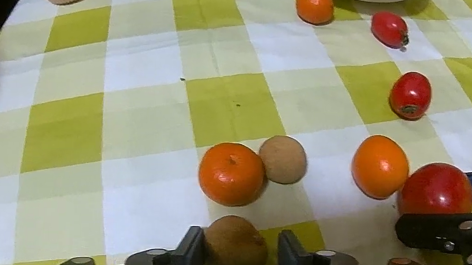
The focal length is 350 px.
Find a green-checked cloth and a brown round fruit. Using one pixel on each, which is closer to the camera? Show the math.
Green-checked cloth: at (96, 105), depth: about 21.4 cm
Brown round fruit: at (235, 245), depth: about 14.2 cm
Compare the depths: 14.2 < 21.4
Closer to the camera: brown round fruit
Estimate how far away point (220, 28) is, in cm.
26.5
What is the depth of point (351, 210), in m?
0.19
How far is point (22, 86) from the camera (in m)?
0.22
